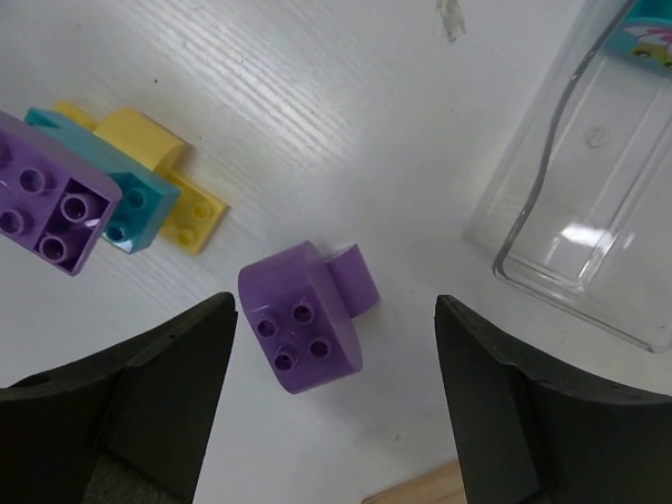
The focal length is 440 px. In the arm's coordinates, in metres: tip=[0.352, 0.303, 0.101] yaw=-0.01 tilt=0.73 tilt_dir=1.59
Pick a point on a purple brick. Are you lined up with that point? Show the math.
Purple brick: at (49, 200)
Where the gripper would land if it went straight down: (342, 265)
Gap right in the picture ~ -0.092 m
Gap up in the picture ~ 0.034 m
Picture right, in the arm's axes = (cos(yaw), sin(yaw)) = (cos(-0.01), sin(-0.01)) = (1.000, -0.010)
Picture up, in the arm's axes = (-sin(yaw), cos(yaw)) = (0.010, 1.000)
Move = gap right * picture right + gap up * picture up = -0.092 * (1.000, -0.010) + 0.034 * (0.010, 1.000) = (-0.092, 0.035) m
Target = tip + move = (0.352, 0.303) + (-0.092, 0.035) = (0.260, 0.338) m
Length of the move = sqrt((-0.092)**2 + 0.035**2) = 0.098 m
Lined up (within 0.02 m)? 0.098 >= 0.02, so no
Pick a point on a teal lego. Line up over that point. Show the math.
Teal lego: at (148, 200)
Where the gripper would land if it went straight down: (342, 265)
Gap right in the picture ~ -0.078 m
Gap up in the picture ~ 0.033 m
Picture right, in the arm's axes = (cos(yaw), sin(yaw)) = (cos(-0.01), sin(-0.01)) = (1.000, -0.010)
Picture up, in the arm's axes = (-sin(yaw), cos(yaw)) = (0.010, 1.000)
Move = gap right * picture right + gap up * picture up = -0.078 * (1.000, -0.010) + 0.033 * (0.010, 1.000) = (-0.078, 0.034) m
Target = tip + move = (0.352, 0.303) + (-0.078, 0.034) = (0.274, 0.337) m
Length of the move = sqrt((-0.078)**2 + 0.034**2) = 0.085 m
Lined up to begin with (within 0.02 m)? 0.085 >= 0.02, so no
